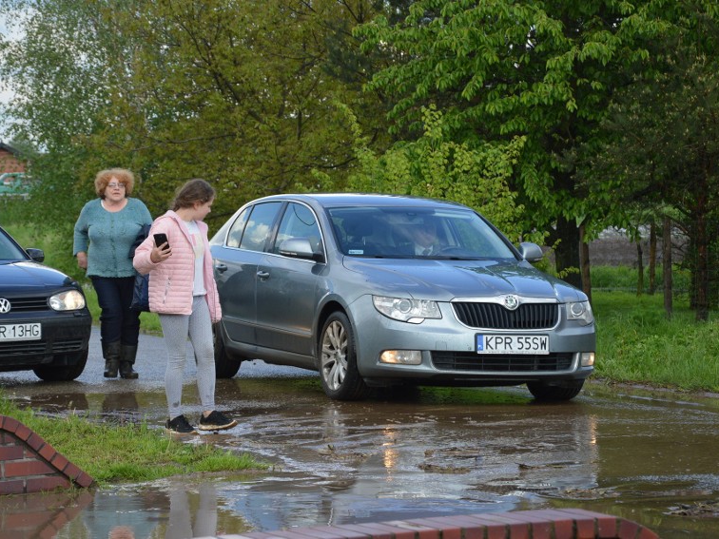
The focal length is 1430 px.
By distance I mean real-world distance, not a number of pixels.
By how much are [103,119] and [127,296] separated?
22522mm

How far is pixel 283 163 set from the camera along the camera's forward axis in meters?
30.8

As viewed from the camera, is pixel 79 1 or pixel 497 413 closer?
pixel 497 413

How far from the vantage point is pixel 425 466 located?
772cm

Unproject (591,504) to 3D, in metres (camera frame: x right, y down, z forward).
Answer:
(1.04, 1.06, 6.47)

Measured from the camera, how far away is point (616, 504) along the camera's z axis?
6.48 meters

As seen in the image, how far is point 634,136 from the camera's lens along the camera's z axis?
61.3ft

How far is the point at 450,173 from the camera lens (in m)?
18.5

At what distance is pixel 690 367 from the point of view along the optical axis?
1278 centimetres

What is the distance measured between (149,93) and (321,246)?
2301 cm

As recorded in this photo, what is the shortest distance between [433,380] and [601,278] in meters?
31.7

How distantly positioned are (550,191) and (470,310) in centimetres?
1627

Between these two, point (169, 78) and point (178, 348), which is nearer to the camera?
point (178, 348)

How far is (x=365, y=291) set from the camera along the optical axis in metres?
11.1

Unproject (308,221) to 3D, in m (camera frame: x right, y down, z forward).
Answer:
(-0.45, -0.43, 12.64)

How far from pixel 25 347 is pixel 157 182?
21.0m

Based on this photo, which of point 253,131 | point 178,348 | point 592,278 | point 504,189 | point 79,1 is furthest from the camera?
point 79,1

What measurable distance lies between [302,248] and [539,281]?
197 centimetres

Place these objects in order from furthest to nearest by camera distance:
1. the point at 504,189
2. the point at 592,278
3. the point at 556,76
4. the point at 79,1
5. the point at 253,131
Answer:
1. the point at 79,1
2. the point at 592,278
3. the point at 253,131
4. the point at 556,76
5. the point at 504,189

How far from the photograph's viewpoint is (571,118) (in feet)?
87.8

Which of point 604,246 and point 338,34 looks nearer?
point 338,34

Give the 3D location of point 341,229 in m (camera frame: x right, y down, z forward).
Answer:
(-0.15, -0.34, 12.29)

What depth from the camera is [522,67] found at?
26.5 meters
